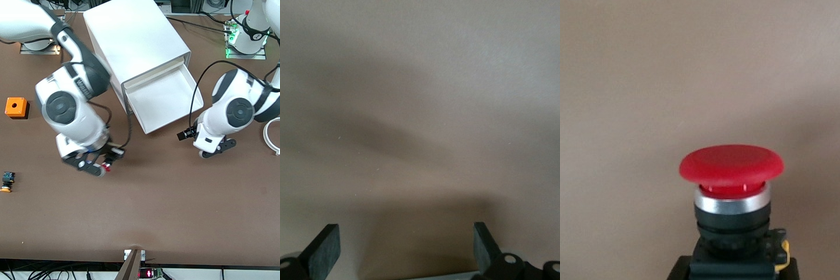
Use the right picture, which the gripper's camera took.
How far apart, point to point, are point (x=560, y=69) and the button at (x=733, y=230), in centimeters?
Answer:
36.8 centimeters
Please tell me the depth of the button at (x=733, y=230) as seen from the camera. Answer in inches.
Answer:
5.1 inches
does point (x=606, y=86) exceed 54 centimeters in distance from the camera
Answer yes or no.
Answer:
No
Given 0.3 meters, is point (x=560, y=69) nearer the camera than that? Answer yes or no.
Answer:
No
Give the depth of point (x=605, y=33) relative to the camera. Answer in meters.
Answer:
0.413 meters
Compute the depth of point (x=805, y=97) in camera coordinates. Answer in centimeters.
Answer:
35.5 centimeters
